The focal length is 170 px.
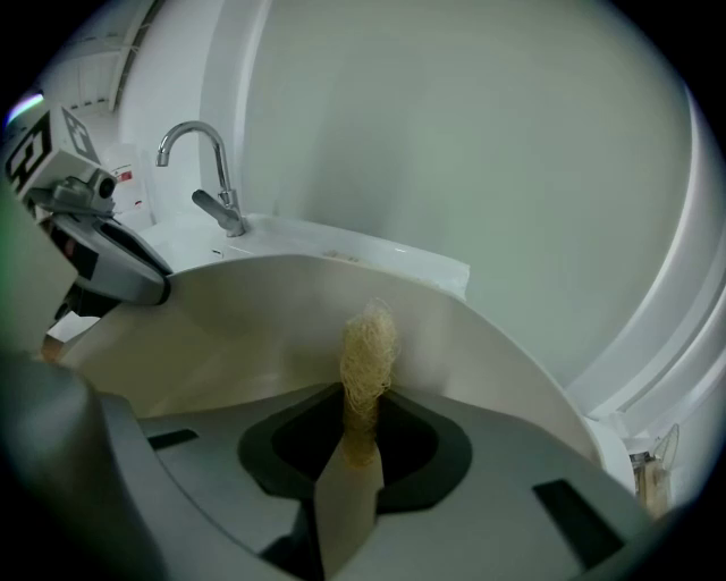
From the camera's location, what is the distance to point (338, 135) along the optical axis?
0.337 metres

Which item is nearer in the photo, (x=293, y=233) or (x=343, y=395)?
(x=343, y=395)

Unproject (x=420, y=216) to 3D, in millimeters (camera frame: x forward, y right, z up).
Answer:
(385, 142, 187)

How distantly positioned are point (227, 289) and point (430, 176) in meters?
0.427

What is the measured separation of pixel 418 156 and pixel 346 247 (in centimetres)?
26.8

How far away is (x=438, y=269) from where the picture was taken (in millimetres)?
283

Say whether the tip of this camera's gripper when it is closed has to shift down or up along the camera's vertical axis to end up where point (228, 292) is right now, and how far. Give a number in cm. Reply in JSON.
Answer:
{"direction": "up", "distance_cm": 5.4}

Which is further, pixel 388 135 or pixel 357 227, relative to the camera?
pixel 357 227

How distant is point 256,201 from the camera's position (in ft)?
1.680

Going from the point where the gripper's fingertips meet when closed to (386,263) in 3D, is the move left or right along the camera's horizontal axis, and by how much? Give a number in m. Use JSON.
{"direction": "right", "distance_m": 0.051}

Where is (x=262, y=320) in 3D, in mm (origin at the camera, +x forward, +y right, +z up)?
(139, -88, -24)

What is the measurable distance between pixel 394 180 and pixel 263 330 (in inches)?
16.07

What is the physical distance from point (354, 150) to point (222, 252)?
393 mm

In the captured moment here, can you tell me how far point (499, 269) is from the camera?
374 mm

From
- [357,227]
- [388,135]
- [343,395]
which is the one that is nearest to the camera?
[343,395]

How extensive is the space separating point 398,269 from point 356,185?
26.3cm

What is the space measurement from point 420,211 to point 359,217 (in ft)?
0.526

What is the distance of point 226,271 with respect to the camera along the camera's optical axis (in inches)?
4.66

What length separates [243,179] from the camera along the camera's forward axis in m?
0.478

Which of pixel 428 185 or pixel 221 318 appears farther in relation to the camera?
pixel 428 185

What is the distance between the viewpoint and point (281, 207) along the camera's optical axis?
493 mm

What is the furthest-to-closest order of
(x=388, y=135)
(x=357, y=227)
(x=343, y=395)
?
(x=357, y=227) > (x=388, y=135) > (x=343, y=395)

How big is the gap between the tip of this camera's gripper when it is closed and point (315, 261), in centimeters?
8.6

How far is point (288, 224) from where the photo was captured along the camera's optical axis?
1.175 feet

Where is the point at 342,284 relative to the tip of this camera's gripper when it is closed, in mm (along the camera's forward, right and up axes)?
(25, -8, 60)

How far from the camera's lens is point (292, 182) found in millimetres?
438

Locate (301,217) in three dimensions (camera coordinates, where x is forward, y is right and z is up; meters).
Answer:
(0.492, -0.189, 0.236)
